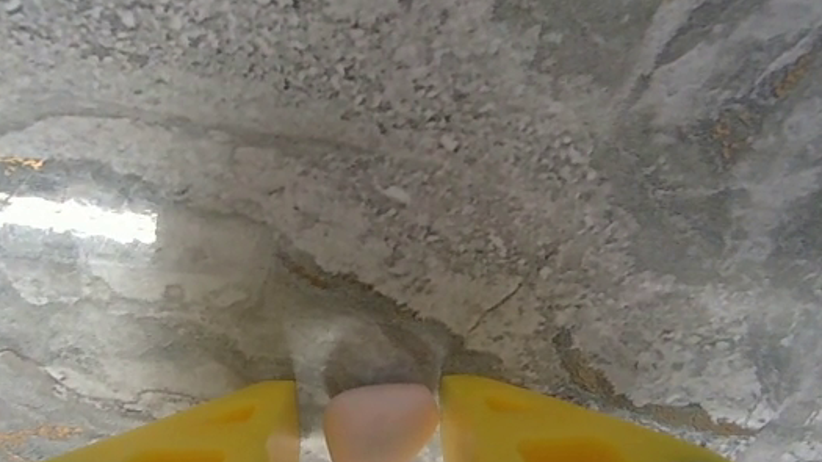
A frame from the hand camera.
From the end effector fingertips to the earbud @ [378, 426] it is 0.7 cm.
